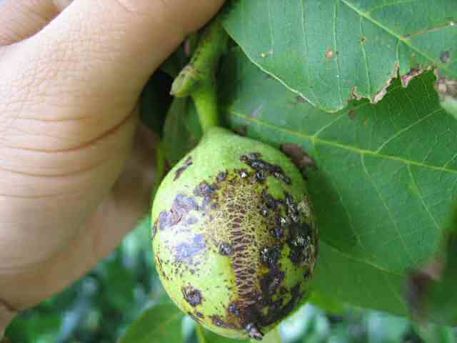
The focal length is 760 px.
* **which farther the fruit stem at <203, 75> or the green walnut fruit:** the fruit stem
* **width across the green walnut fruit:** 3.5cm
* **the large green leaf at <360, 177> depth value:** 17.6cm
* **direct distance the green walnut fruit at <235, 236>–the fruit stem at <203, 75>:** 5.0cm
